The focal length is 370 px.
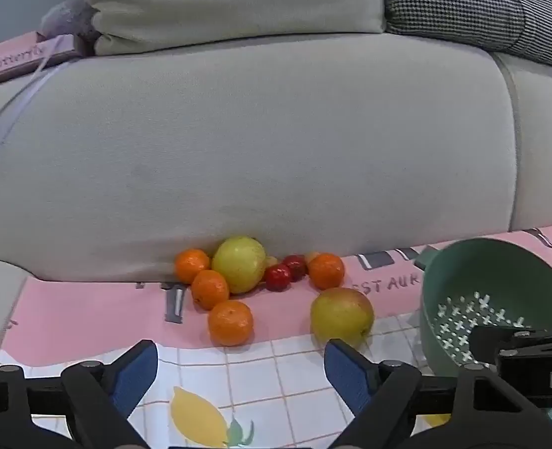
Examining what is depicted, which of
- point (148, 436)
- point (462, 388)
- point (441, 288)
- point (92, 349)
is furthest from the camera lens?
point (441, 288)

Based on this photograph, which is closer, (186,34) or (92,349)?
(92,349)

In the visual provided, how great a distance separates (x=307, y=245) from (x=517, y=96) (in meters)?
0.417

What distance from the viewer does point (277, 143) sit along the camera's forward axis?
0.427 metres

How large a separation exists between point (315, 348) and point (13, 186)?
1.365 feet

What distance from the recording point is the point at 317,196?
44.9cm

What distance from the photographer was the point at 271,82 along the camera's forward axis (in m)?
0.415

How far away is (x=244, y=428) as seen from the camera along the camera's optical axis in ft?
0.930

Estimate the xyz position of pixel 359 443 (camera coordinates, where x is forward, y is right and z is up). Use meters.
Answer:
(0.062, 0.017, -0.042)

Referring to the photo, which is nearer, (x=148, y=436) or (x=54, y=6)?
(x=148, y=436)

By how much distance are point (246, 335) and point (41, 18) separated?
57.0 centimetres

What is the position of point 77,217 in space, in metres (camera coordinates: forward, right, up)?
(0.410, -0.242, 0.013)

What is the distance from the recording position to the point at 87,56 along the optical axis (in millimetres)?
436

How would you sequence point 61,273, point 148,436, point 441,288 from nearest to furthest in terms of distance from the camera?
point 148,436, point 441,288, point 61,273

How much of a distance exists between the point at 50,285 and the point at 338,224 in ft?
1.254

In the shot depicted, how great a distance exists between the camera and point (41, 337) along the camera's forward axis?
344 mm

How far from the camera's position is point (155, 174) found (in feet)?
1.352

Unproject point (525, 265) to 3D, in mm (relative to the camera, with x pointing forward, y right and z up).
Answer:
(356, 290, -39)

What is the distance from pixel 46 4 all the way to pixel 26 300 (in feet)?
1.508

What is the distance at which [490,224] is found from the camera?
509 millimetres

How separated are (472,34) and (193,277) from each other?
0.541 m

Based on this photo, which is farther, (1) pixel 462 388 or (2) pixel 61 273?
(2) pixel 61 273

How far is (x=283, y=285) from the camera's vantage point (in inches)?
16.86
